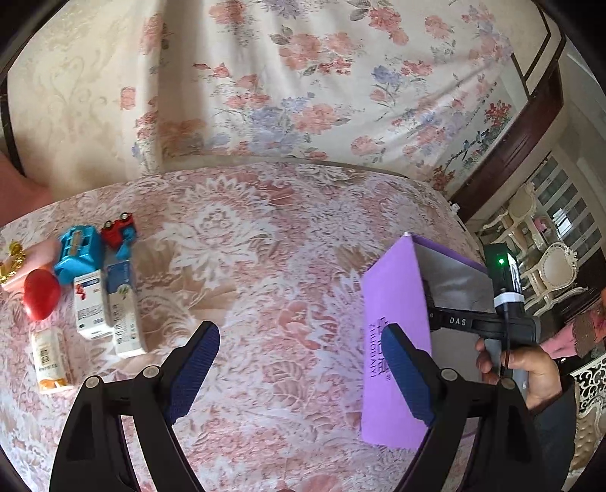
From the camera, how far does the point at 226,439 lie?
18.7 cm

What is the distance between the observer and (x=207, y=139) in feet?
1.720

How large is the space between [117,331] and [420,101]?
3.163 feet

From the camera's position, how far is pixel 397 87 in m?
0.523

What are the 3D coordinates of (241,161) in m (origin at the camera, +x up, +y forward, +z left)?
(0.294, 0.621, 0.166)

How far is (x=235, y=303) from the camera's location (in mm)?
272

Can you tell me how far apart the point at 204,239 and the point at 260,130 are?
16.06 inches

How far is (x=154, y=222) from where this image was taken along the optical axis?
292mm

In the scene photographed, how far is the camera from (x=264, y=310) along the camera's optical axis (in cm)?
28.0

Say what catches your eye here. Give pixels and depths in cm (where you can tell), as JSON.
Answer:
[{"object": "red heart", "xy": [40, 292]}, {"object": "orange-striped carton", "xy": [51, 355]}, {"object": "purple box", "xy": [399, 296], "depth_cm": 24.5}, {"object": "floral cloth-covered backrest", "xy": [284, 83], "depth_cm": 45.0}, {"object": "red toy car", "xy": [119, 231], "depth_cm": 23.8}, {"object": "blue toy", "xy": [77, 256]}]

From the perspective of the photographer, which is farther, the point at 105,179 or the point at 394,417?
the point at 105,179

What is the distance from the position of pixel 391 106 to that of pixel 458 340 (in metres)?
0.694

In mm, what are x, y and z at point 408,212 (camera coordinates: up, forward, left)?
(120, 511, -263)

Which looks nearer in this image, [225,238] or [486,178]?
[225,238]

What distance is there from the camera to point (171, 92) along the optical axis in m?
0.364

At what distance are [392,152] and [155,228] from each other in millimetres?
853

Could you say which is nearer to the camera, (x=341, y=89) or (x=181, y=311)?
(x=181, y=311)

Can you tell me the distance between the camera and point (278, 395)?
0.752 feet
